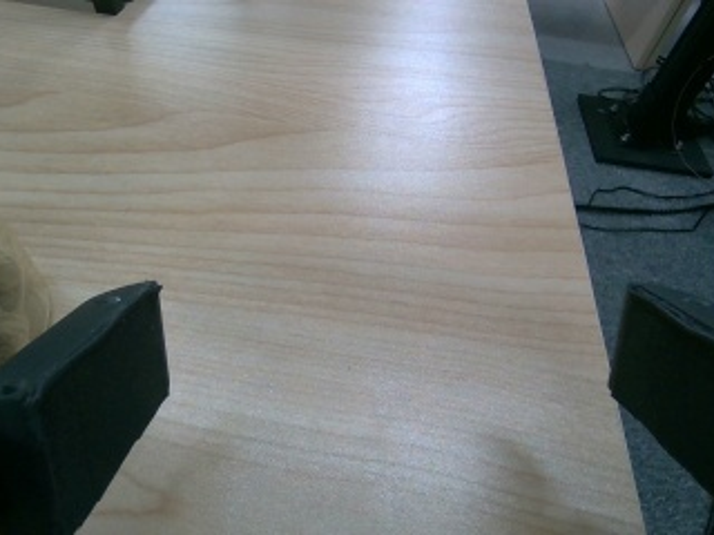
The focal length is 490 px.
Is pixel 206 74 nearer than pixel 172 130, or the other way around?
pixel 172 130

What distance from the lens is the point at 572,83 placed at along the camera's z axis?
1522mm

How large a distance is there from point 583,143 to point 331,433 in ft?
4.655

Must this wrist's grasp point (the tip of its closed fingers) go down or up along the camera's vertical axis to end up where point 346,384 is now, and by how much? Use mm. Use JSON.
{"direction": "down", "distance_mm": 23}

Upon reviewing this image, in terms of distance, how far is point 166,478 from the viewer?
0.340 feet

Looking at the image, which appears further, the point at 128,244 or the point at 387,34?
the point at 387,34

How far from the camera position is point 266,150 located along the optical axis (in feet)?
0.565

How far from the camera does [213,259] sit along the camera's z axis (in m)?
0.141

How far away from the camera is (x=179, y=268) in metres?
0.138

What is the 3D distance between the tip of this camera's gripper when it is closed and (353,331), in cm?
2.2

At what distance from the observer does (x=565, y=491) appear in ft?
0.360

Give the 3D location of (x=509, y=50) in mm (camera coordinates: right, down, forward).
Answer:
(73, -104, 232)

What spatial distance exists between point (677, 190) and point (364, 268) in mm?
1375

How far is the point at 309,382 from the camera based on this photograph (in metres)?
0.120

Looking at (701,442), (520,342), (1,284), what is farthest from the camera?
(520,342)

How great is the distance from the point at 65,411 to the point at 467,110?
0.592ft

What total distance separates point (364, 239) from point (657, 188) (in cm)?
133.7

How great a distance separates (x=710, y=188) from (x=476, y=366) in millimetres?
1444

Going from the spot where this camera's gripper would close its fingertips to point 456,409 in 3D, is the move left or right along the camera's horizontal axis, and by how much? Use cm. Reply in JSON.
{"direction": "right", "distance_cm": 1.8}

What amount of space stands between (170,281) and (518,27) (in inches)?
8.48

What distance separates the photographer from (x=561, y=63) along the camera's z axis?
159.6 centimetres

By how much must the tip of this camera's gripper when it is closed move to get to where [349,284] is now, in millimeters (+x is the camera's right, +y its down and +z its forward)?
(-9, -2, 27)

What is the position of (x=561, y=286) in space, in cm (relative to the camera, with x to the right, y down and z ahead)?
(6.1, 0.6, 14.6)

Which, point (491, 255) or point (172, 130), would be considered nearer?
point (491, 255)

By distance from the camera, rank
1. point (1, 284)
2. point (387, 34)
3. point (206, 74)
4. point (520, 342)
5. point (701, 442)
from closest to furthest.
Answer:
1. point (701, 442)
2. point (1, 284)
3. point (520, 342)
4. point (206, 74)
5. point (387, 34)

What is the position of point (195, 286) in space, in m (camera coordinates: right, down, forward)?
(-0.045, 0.005, 0.135)

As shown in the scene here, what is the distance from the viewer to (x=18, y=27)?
0.689 feet
